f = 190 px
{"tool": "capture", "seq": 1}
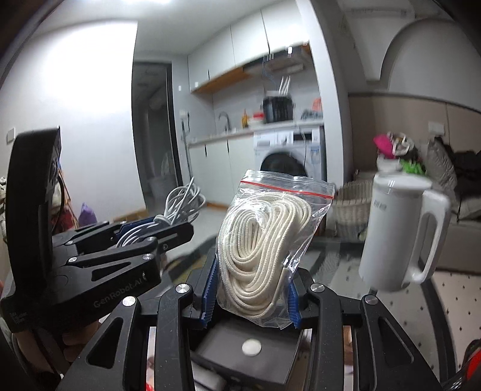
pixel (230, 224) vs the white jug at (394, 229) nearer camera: pixel (230, 224)
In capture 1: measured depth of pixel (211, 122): 97.8 inches
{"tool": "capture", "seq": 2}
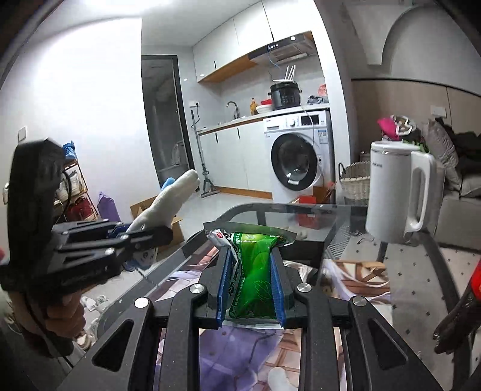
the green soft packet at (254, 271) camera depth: 4.2 inches
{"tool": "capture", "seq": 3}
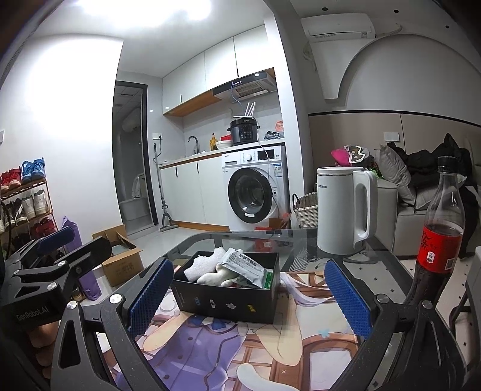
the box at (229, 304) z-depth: 10.0 inches
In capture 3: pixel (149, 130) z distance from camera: 84.2 inches
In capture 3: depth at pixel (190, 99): 77.8 inches
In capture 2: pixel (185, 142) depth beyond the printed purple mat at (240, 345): 82.5 inches
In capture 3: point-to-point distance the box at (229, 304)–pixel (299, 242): 14.0 inches
